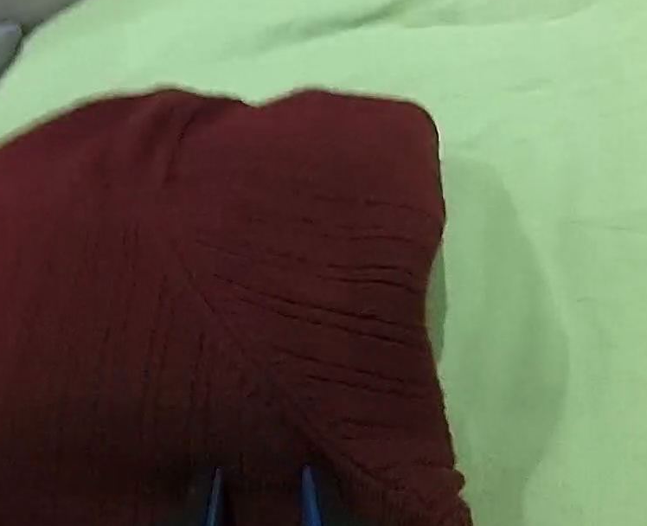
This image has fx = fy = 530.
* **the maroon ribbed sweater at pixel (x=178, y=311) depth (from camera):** 13.4 centimeters
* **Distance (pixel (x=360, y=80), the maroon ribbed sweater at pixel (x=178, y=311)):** 17.5 centimeters
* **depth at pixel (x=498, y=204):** 18.7 centimeters
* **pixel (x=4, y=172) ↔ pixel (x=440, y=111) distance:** 19.8 centimeters
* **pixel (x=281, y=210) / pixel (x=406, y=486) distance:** 8.5 centimeters
